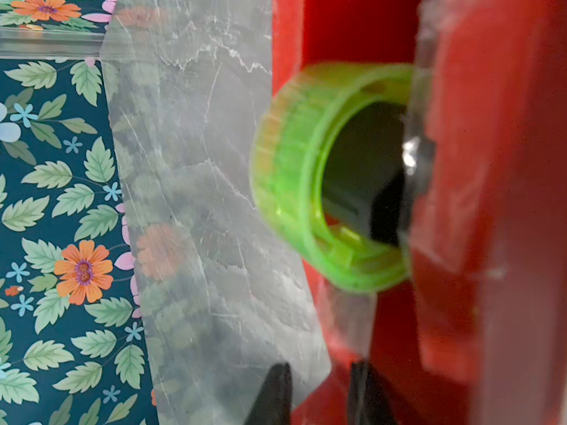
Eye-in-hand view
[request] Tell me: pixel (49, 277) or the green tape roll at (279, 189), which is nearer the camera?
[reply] Going with the green tape roll at (279, 189).
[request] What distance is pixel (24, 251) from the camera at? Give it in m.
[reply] Roughly 0.700 m from the viewpoint.
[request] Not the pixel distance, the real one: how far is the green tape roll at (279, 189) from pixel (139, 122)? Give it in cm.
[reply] Just about 47.9 cm.
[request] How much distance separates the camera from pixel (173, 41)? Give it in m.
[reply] Pixel (173, 41) sits about 0.332 m away.
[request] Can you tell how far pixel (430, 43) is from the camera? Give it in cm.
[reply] 4.3 cm, roughly.
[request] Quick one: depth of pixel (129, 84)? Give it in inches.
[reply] 20.0 in or so.
